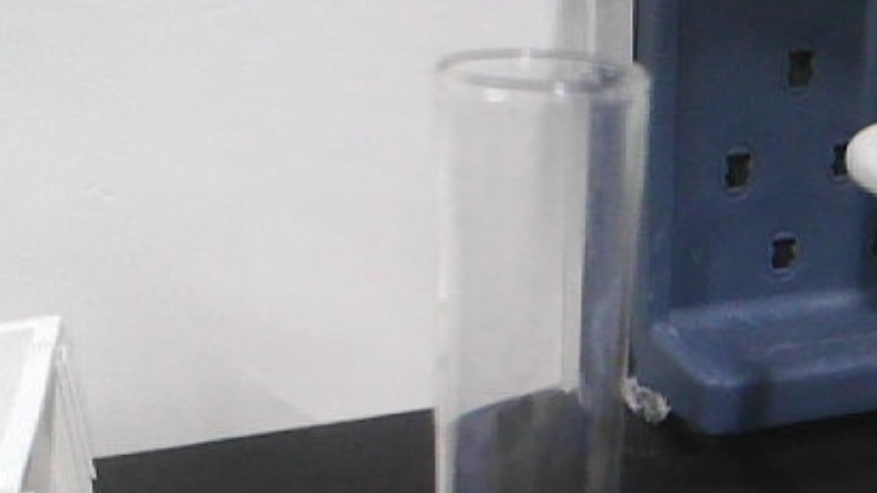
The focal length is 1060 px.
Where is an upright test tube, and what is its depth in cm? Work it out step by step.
Location: (528, 344)
Endpoints: (436, 474), (618, 474)
Size in the image = 618 − 436 = 182 px
Physical size ≈ 1.7 cm
Distance = focal length × physical size ÷ size in the image = 1060 × 1.7 ÷ 182 = 9.9 cm
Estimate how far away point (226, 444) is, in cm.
62.4
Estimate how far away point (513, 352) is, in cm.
9.3
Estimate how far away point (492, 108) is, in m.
0.09
